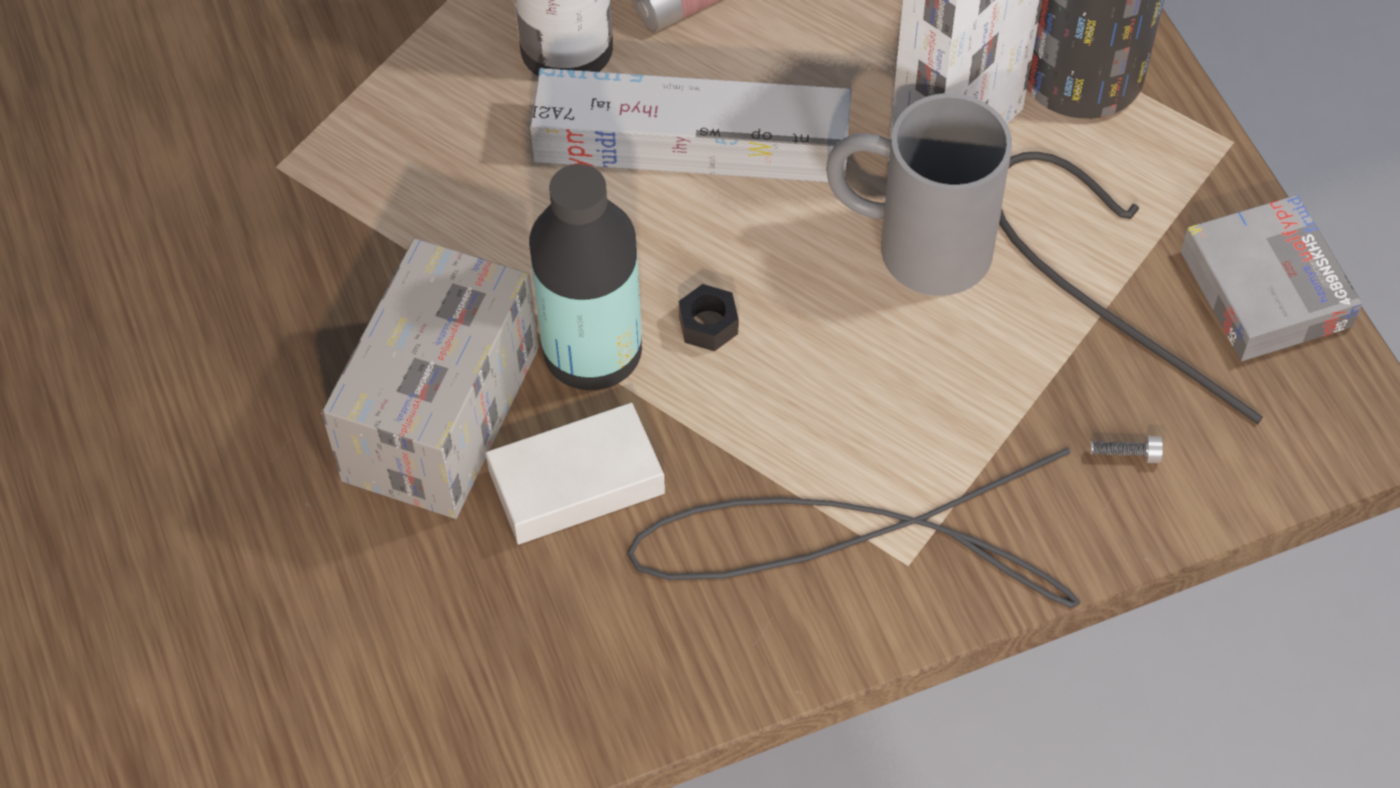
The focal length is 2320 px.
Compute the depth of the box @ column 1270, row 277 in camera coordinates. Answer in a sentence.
The z-distance from the camera to the box @ column 1270, row 277 is 1.33 m.

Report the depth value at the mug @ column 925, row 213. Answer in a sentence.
The distance from the camera to the mug @ column 925, row 213 is 1.29 m.

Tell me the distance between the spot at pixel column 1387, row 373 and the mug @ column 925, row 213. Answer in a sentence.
The direct distance between the spot at pixel column 1387, row 373 and the mug @ column 925, row 213 works out to 0.29 m.

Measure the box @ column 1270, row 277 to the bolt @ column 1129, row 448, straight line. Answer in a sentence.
distance from the box @ column 1270, row 277 to the bolt @ column 1129, row 448 is roughly 0.14 m

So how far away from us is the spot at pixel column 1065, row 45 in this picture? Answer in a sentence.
The distance between the camera and the spot at pixel column 1065, row 45 comes out to 1.37 m.

